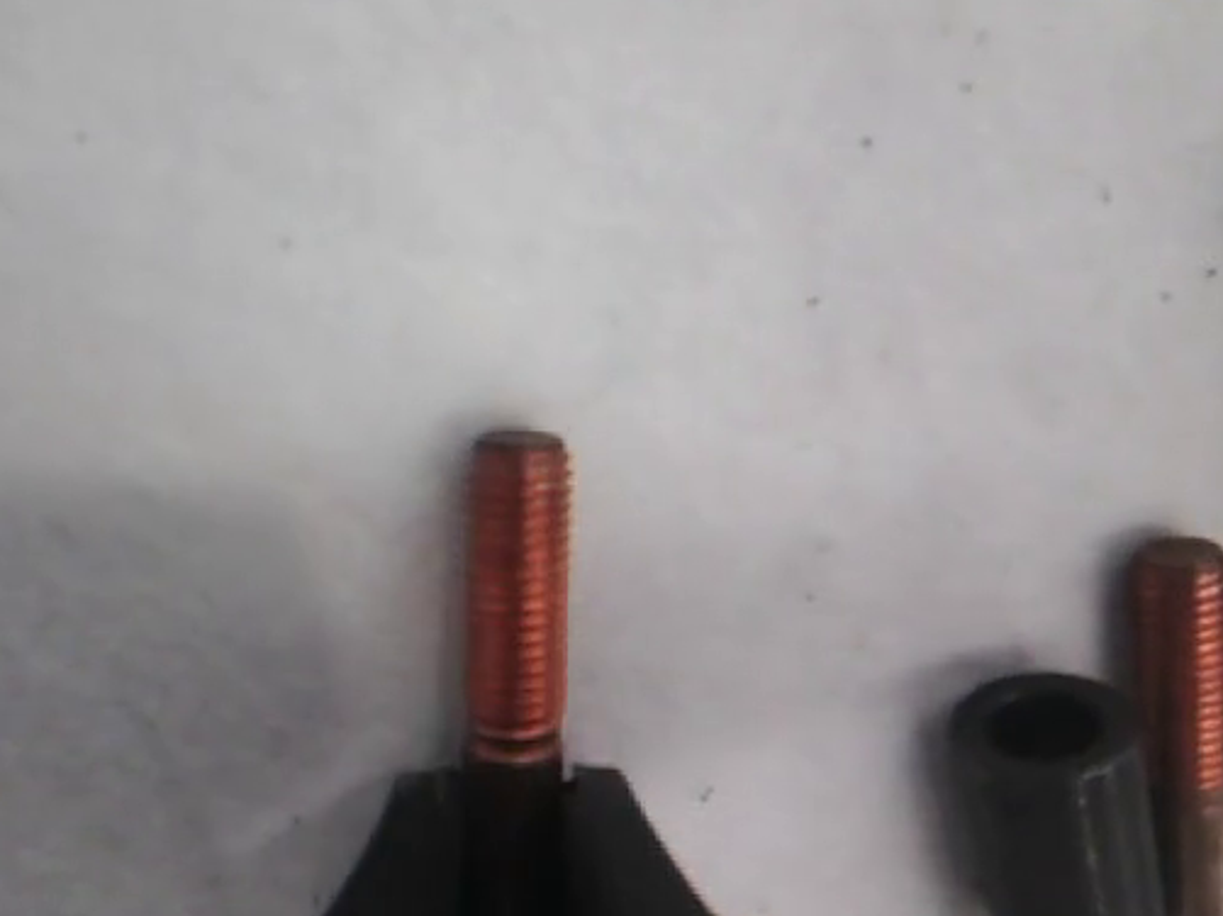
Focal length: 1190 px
What's the depth of the copper bolt in this frame? (Unit: cm) A rough figure will do. About 11 cm.
